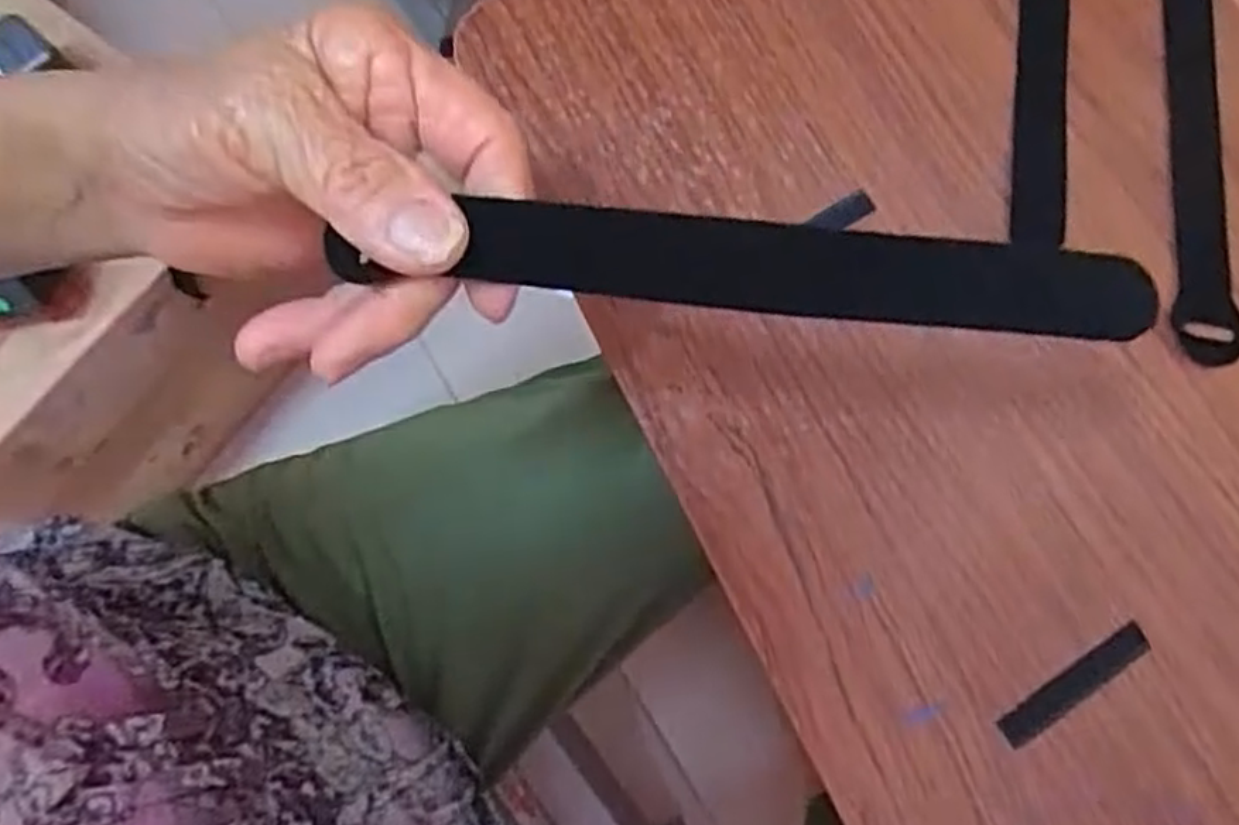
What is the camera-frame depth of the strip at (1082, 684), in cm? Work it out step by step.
Edge pixels: (1003, 738), (1143, 632)
Actual size across the view: about 5.4 cm
Size in the image = sqrt((1143 - 1003)^2 + (738 - 632)^2) = 176 px
Focal length: about 950 px
Distance from the camera = focal length * actual size / size in the image = 950 * 5.4 / 176 = 29.1 cm
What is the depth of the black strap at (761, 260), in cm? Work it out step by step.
Edge pixels: (468, 243), (1157, 303)
Actual size across the view: about 16.1 cm
Size in the image = sqrt((1157 - 468)^2 + (303 - 243)^2) = 692 px
Distance from the camera = focal length * actual size / size in the image = 950 * 16.1 / 692 = 22.1 cm
